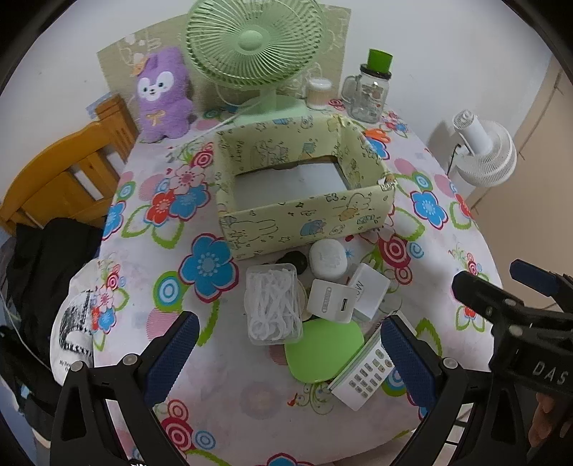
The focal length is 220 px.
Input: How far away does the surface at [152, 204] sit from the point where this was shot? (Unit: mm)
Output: 320 mm
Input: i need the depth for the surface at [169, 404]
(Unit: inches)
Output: 7.5 in
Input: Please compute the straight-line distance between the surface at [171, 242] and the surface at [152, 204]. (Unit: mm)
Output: 98 mm
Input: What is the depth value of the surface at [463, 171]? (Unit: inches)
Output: 21.9 in
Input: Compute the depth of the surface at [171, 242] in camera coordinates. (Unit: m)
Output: 0.287 m
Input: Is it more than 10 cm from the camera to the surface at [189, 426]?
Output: yes
